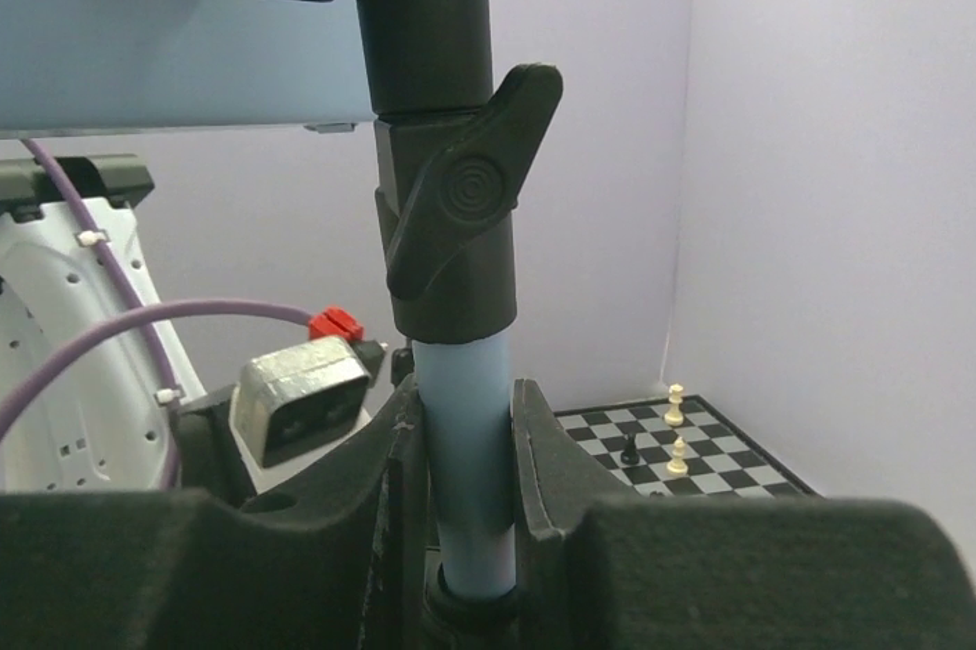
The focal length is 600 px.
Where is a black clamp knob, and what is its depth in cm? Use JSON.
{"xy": [469, 180], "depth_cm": 9.6}
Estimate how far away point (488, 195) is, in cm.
9.7
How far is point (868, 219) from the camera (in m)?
0.61
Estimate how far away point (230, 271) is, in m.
0.72
